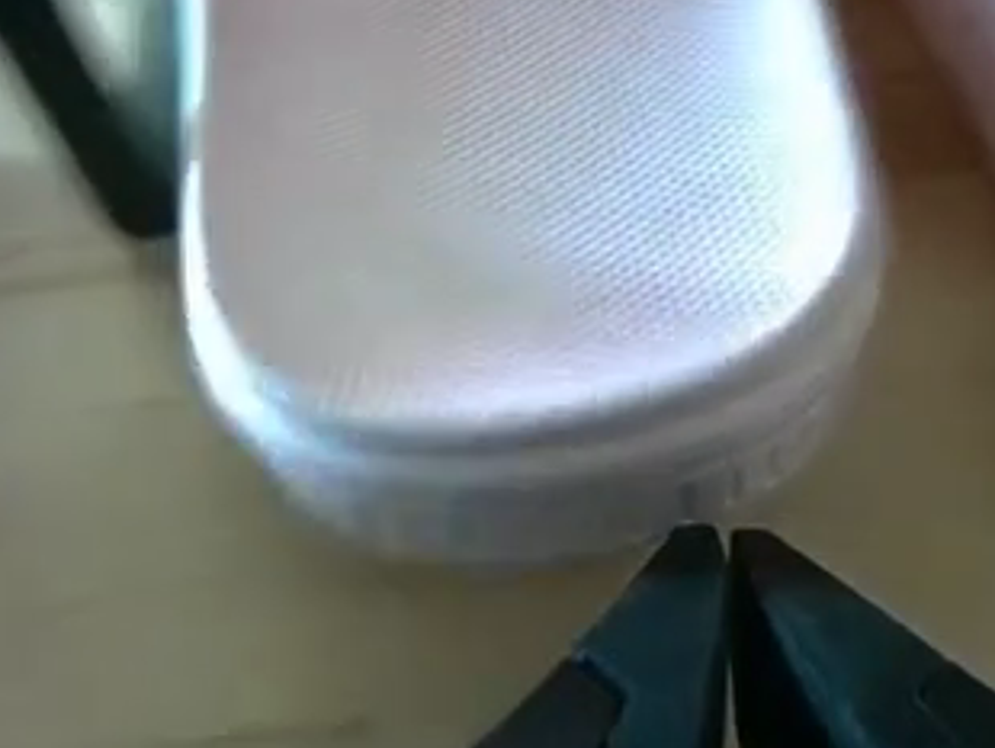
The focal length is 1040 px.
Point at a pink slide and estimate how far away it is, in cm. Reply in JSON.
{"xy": [511, 158], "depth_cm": 11.8}
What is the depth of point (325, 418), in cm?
10.2
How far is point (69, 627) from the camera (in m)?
0.117
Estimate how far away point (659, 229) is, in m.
0.112
